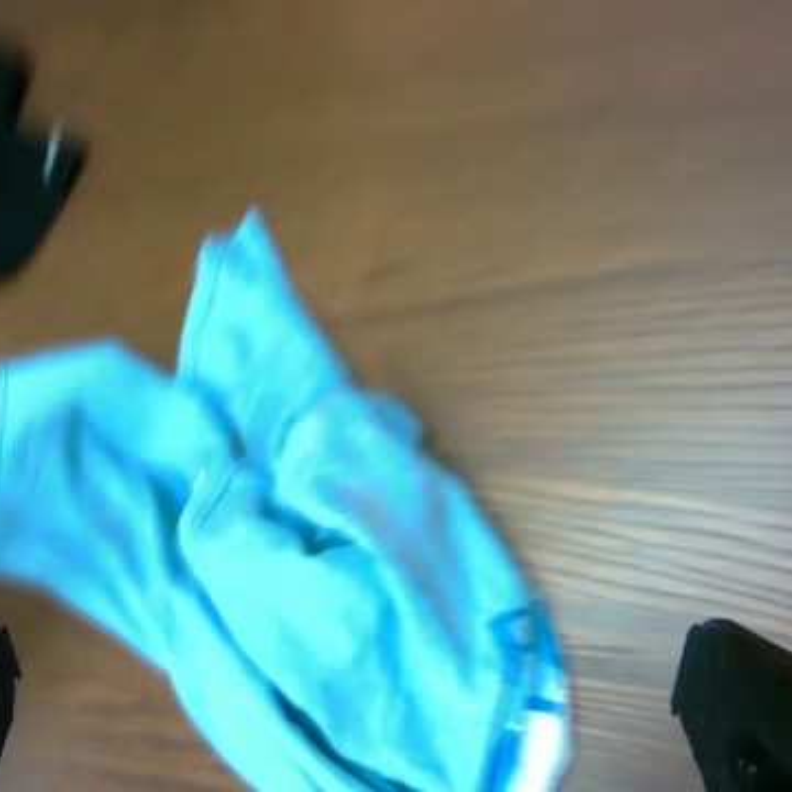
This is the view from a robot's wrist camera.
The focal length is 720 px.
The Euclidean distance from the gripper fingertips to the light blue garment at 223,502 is 30 cm.
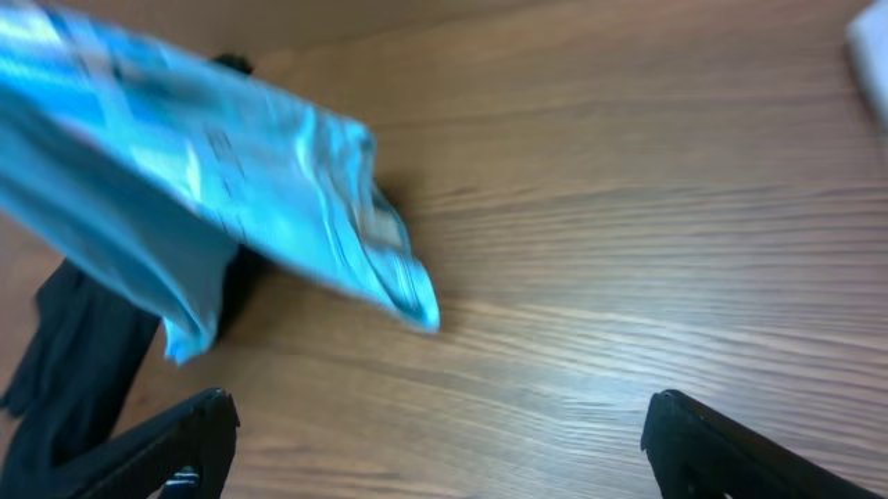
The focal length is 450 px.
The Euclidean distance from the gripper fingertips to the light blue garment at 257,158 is 28 cm.
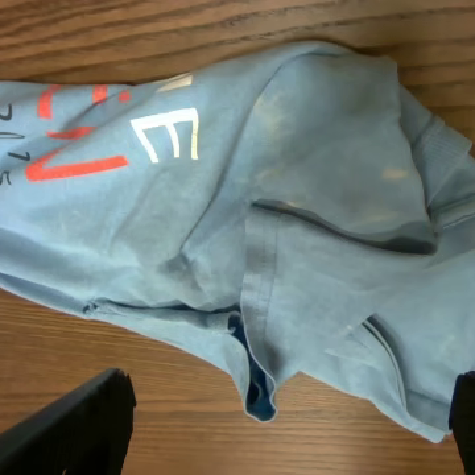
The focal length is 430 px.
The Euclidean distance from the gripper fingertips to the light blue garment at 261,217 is 12 cm.
